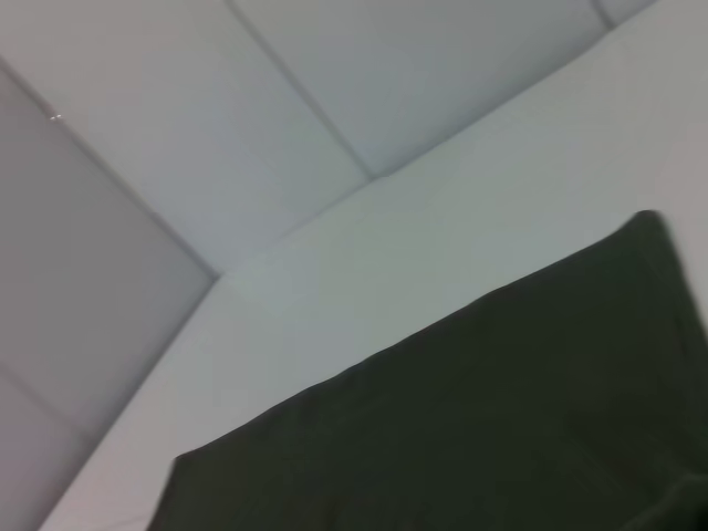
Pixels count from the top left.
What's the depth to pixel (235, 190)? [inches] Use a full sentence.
Looking through the camera, pixel (235, 190) is about 44.6 inches away.
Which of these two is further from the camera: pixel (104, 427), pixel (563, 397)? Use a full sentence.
Given pixel (104, 427) and pixel (563, 397), the farther one from the lens is pixel (104, 427).
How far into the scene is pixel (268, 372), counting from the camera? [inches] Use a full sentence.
The range from the camera to pixel (268, 372) is 29.2 inches.
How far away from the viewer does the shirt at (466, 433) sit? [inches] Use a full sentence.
The distance from the camera to the shirt at (466, 433) comes out to 16.8 inches.
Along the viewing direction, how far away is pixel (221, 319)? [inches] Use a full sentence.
The range from the camera to pixel (221, 319) is 41.1 inches.
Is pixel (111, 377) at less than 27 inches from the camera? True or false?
false
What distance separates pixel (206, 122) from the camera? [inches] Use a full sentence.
The distance from the camera to pixel (206, 122) comes out to 41.7 inches.
